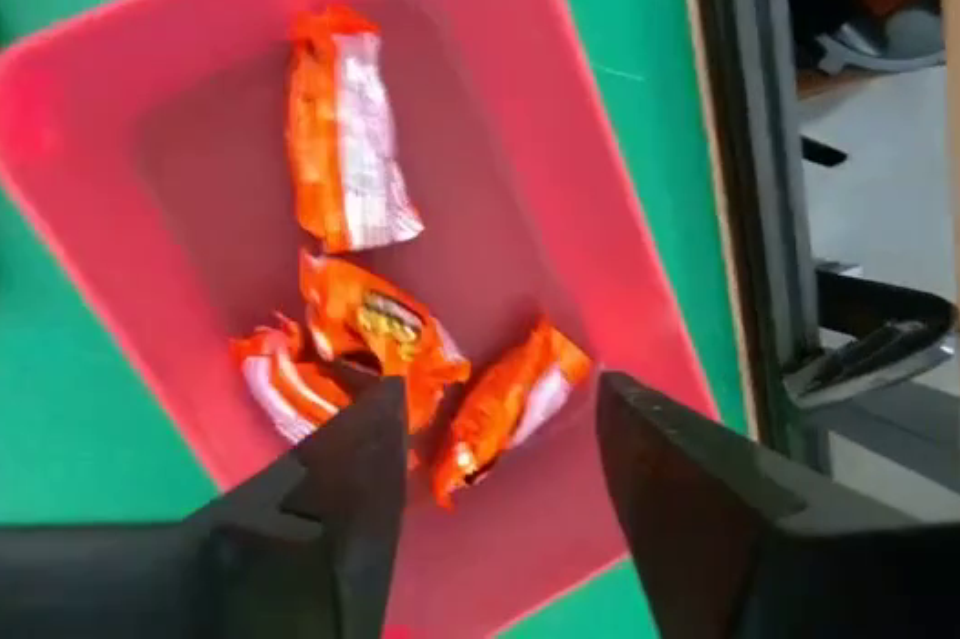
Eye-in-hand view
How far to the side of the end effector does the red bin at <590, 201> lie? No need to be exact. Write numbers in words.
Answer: Three centimetres to the right.
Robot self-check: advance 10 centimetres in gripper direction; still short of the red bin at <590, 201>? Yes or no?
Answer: No.
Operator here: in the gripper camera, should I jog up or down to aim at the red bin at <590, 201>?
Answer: Up.
